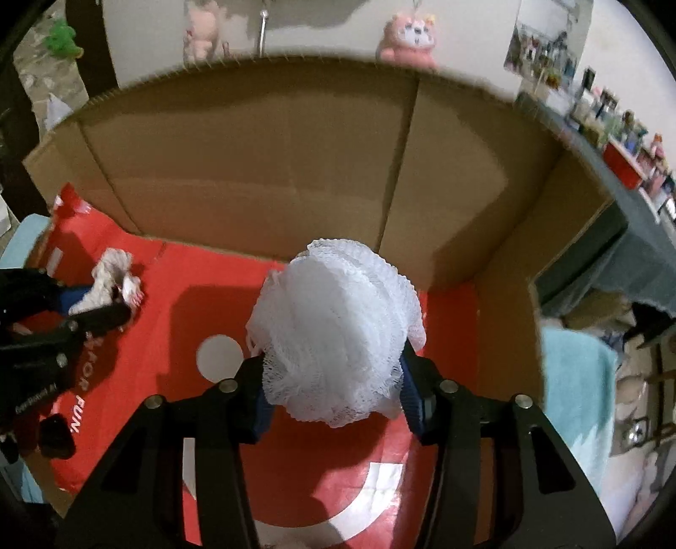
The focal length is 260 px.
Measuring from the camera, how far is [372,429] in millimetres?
127

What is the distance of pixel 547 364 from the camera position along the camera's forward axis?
148 mm

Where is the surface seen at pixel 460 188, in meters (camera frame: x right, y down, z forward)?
(0.054, -0.035, 0.100)

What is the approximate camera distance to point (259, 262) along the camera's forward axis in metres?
0.179

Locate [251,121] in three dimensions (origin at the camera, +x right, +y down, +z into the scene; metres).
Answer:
(-0.036, -0.062, 0.093)

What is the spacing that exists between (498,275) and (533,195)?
0.159 ft

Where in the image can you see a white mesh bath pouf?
(338,337)

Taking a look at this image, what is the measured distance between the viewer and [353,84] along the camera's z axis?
74 millimetres

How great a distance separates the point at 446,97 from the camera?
0.228 ft

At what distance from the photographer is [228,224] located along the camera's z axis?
0.510 ft

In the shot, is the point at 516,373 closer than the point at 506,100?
No

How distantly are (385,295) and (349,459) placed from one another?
9.8cm

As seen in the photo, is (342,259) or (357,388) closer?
(357,388)

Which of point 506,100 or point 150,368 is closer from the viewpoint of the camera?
point 506,100

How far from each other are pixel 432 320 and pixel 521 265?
7.4 centimetres

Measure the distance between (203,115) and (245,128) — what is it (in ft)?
0.074

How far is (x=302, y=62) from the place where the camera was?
0.228ft

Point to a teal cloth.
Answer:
[579,379]

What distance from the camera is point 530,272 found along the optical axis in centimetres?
9.4
